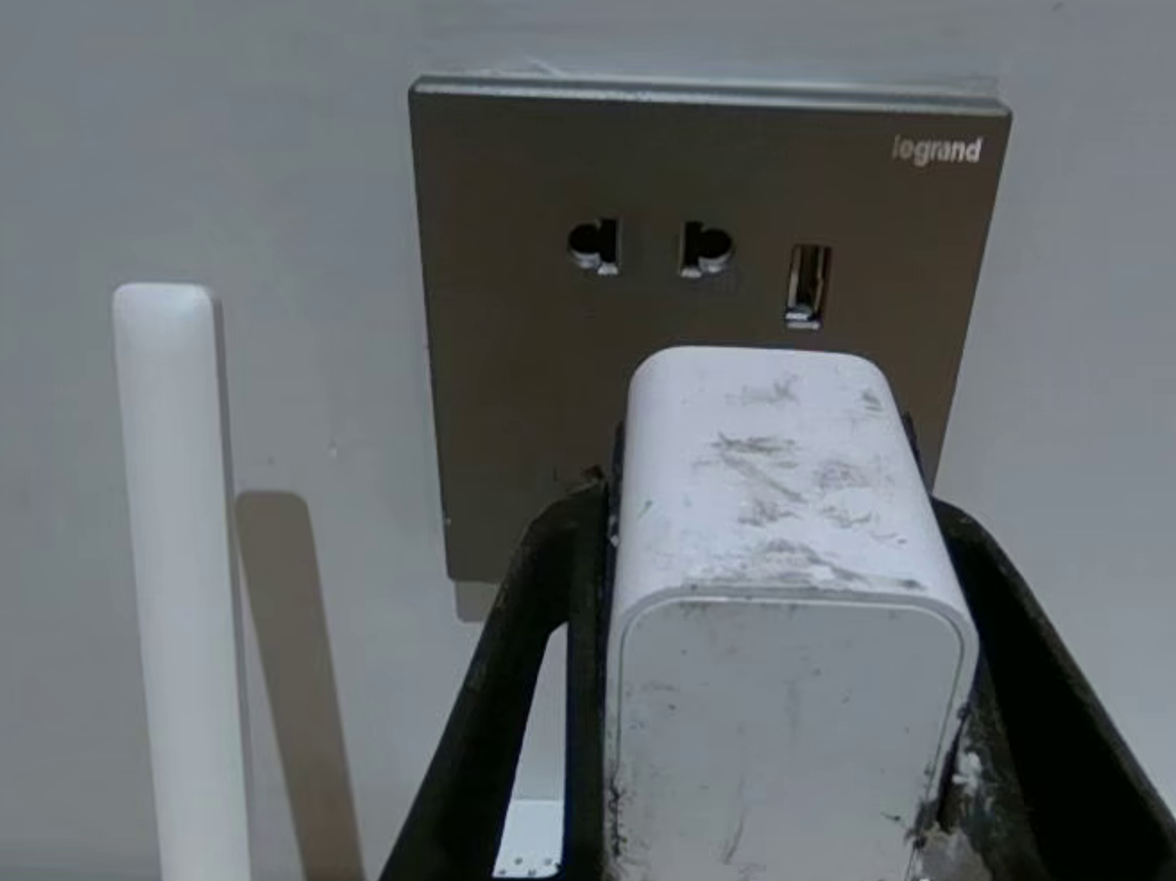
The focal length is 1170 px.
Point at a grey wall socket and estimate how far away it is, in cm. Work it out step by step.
Position in the image: (509, 403)
Edges: (428, 348), (970, 309)
Size in pixels = sqrt((970 - 428)^2 + (348 - 309)^2) = 543 px
Actual size: about 8.5 cm
Depth = focal length * actual size / size in pixels = 1170 * 8.5 / 543 = 18.3 cm
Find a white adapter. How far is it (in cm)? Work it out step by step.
Position in the image: (783, 672)
Edges: (607, 695), (966, 704)
Size in pixels = sqrt((966 - 607)^2 + (704 - 695)^2) = 359 px
Actual size: about 3.0 cm
Depth = focal length * actual size / size in pixels = 1170 * 3.0 / 359 = 9.8 cm
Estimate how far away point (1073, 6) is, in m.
0.16
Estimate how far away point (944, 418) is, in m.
0.19
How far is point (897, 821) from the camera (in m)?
0.10
